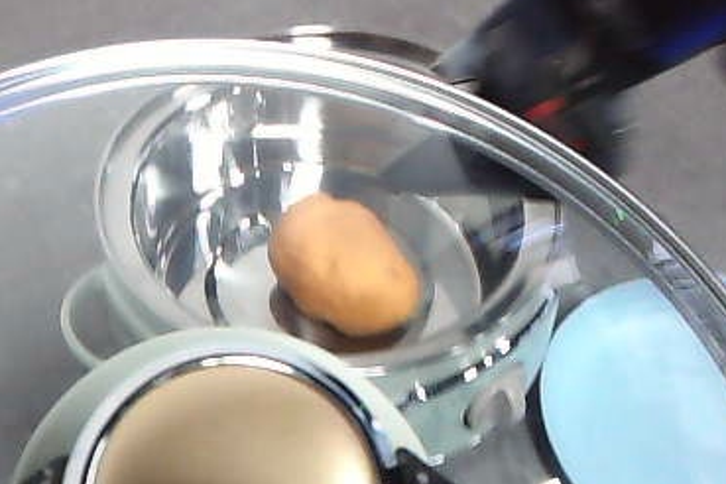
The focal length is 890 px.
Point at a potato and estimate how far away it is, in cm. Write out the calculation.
Pixel: (343, 262)
Edge pixels: (291, 206), (393, 333)
Size in pixels = sqrt((393 - 291)^2 + (333 - 206)^2) = 163 px
Actual size ≈ 8.4 cm
Depth = focal length * actual size / size in pixels = 890 * 8.4 / 163 = 45.9 cm
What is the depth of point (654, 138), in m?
0.646
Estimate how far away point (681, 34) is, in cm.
30.8
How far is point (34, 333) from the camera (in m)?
0.563
